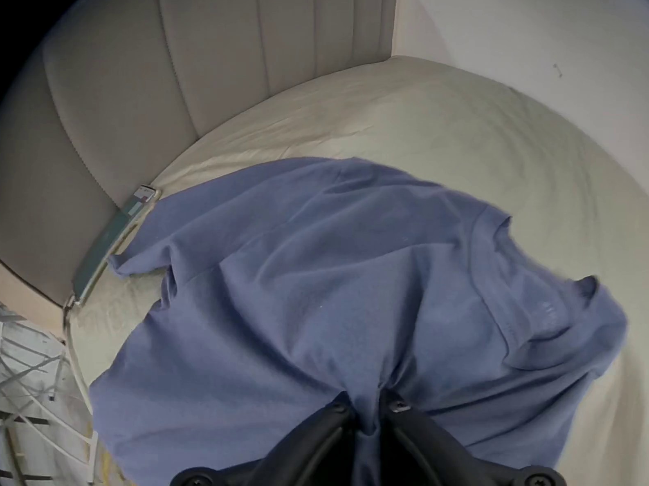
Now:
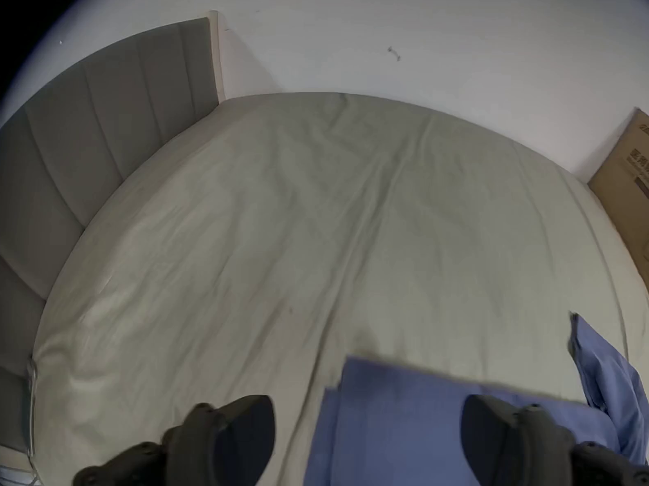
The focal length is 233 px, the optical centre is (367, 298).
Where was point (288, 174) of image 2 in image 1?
[525, 136]
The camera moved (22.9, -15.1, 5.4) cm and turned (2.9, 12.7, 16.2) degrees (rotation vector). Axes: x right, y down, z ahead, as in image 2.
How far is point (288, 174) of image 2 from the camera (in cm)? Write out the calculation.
In image 1: (525, 136)
Lens distortion: too large to triangulate
Depth ≈ 28.5 cm
